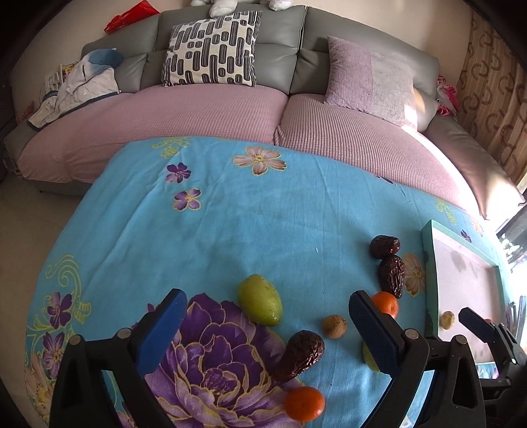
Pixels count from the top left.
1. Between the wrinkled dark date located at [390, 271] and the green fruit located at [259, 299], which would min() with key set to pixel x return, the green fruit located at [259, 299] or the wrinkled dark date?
the green fruit
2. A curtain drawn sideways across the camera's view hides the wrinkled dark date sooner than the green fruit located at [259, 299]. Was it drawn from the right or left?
right
